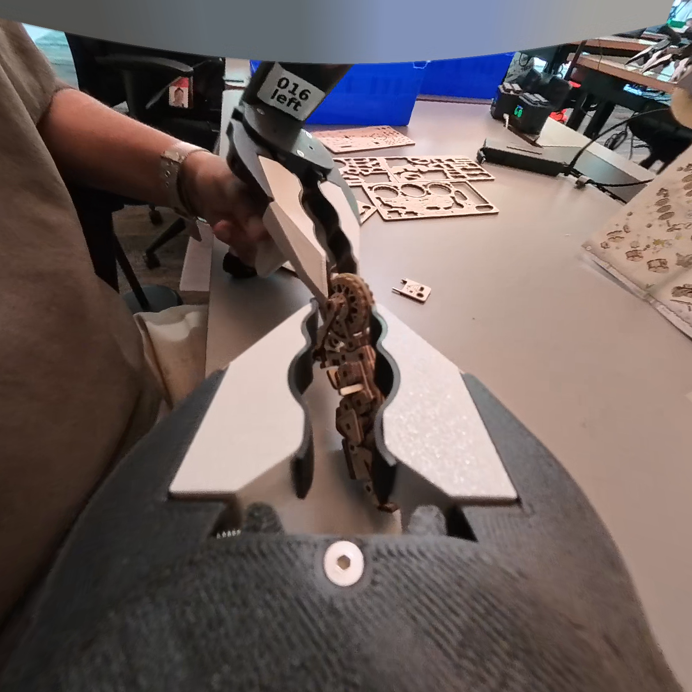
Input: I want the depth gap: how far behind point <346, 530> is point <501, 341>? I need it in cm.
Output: Depth difference is 10.3 centimeters.
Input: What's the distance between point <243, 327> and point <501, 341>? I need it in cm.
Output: I get 21.6 centimeters.
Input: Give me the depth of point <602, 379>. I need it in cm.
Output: 26.7 centimeters or so.
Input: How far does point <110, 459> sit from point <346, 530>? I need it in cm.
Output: About 14.6 centimeters.
